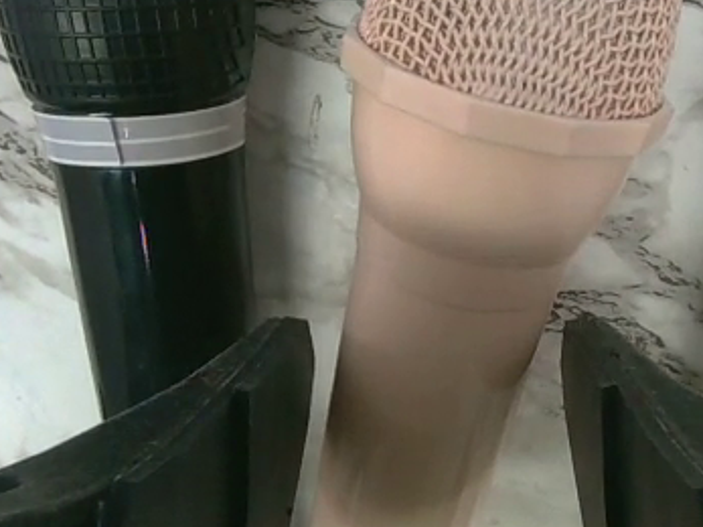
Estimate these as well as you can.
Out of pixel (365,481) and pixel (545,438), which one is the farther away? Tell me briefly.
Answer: I'd go with pixel (545,438).
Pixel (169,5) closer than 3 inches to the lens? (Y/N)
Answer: N
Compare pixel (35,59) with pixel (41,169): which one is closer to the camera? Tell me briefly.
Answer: Pixel (35,59) is closer to the camera.
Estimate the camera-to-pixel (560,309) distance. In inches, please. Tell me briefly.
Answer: Approximately 6.6 inches.
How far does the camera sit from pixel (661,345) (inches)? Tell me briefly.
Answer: Approximately 6.5 inches.
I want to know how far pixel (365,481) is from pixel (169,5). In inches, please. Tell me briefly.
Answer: It's about 3.4 inches.
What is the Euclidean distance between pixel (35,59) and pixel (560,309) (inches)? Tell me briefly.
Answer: approx 4.3 inches
